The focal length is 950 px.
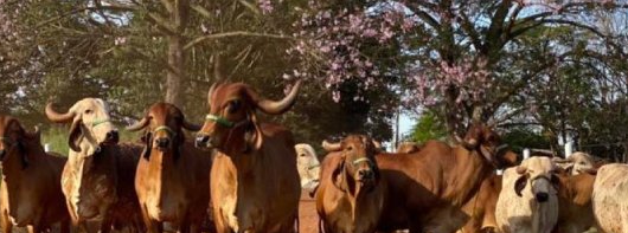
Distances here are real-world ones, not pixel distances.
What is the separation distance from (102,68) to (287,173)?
58.0ft

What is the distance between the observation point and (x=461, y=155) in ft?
34.1

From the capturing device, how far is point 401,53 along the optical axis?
2230 centimetres

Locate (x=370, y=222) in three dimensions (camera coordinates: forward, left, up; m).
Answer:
(9.32, -0.55, -1.04)

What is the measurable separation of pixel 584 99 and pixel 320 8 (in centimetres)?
956

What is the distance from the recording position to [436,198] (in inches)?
402

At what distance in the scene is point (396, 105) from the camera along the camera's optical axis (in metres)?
23.2

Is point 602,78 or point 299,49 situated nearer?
point 299,49

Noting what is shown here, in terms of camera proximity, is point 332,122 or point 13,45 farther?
point 332,122

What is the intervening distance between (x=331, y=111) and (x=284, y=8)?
11190mm

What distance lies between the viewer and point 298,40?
1951cm

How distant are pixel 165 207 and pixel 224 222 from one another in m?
0.98

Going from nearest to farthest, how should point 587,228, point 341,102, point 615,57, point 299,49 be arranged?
point 587,228
point 299,49
point 615,57
point 341,102

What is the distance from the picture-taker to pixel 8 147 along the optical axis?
1027 cm

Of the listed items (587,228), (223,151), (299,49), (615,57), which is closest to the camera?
(223,151)

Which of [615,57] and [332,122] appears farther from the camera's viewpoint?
[332,122]

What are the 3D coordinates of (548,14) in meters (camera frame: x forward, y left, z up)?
(23.09, -5.67, 2.47)

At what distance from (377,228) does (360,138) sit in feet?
4.27

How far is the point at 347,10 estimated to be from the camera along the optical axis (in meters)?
20.9

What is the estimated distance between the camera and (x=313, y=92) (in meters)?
26.0

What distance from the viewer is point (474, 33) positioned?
23.0 m

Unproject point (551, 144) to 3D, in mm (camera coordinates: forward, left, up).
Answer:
(30707, -7672, -918)

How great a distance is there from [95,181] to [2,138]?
1164 millimetres
